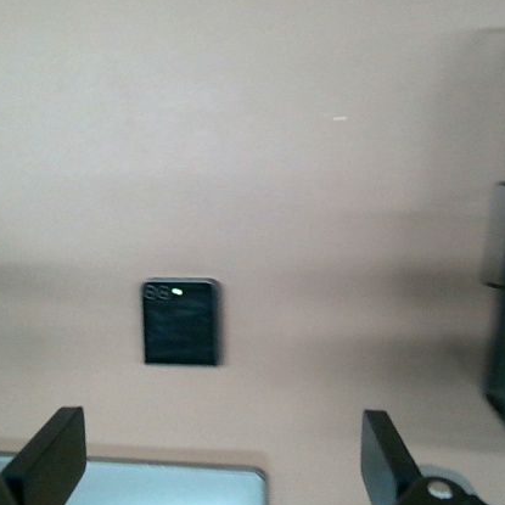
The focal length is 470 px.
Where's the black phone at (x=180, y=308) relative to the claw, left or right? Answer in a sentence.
I'd say left.
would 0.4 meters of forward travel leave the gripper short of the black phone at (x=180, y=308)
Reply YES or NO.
NO
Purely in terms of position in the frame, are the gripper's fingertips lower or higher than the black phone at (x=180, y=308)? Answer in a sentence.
In the frame, the gripper's fingertips appear lower than the black phone at (x=180, y=308).
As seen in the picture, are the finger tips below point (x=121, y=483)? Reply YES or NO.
NO.
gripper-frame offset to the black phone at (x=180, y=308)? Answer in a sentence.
It's 0.060 meters left, 0.028 meters down and 0.281 meters forward.
